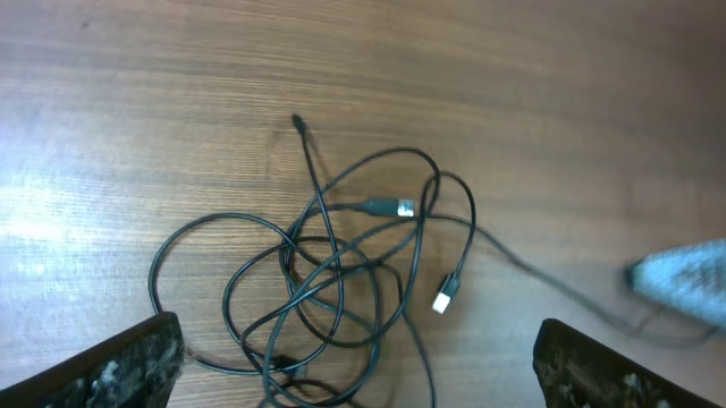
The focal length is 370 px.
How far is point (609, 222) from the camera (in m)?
0.378
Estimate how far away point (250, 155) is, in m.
0.295
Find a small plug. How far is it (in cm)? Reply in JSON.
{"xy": [449, 285], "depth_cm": 31.1}
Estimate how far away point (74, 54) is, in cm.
27.6
